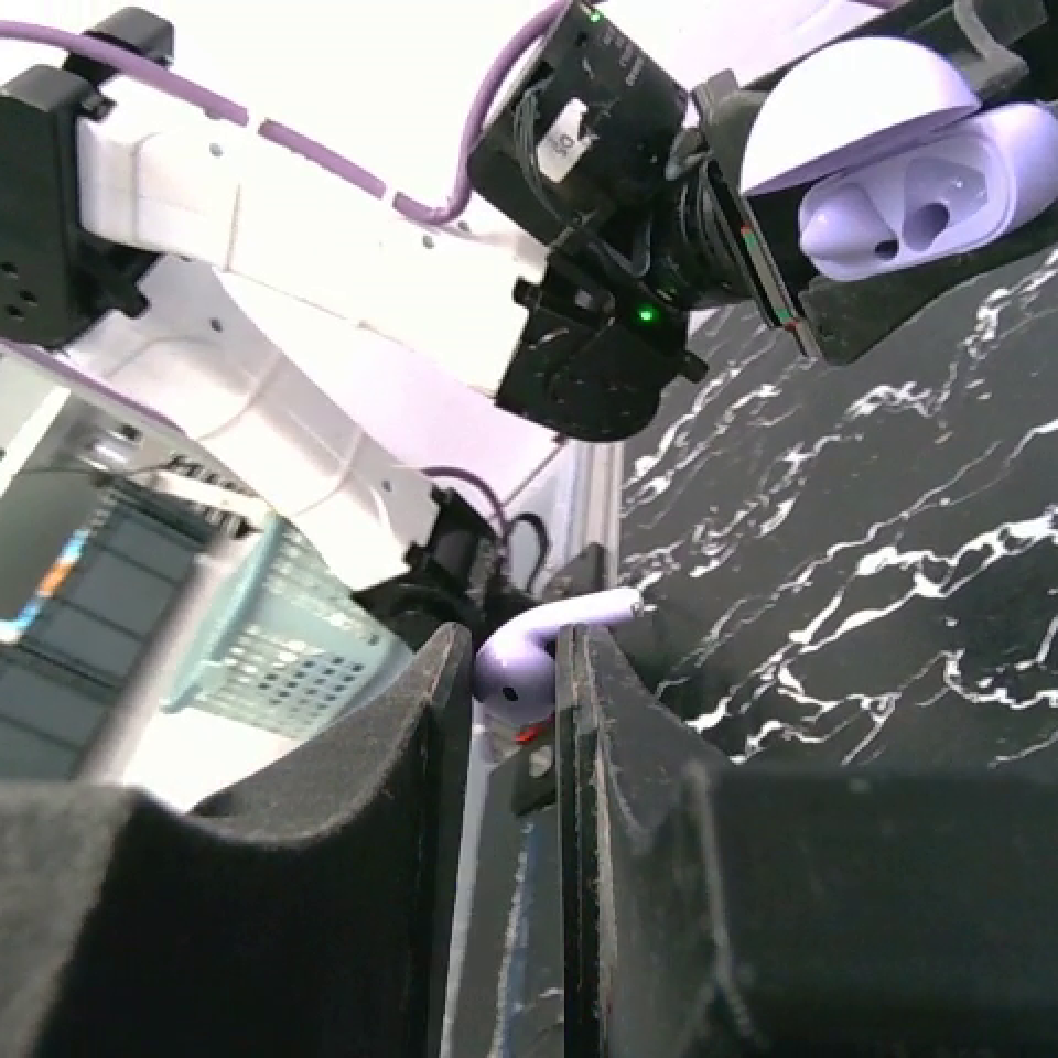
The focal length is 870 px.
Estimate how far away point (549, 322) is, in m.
0.336
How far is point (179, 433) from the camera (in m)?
0.466
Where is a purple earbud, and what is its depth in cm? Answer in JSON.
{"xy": [512, 688], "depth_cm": 14.1}
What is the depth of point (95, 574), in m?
2.483
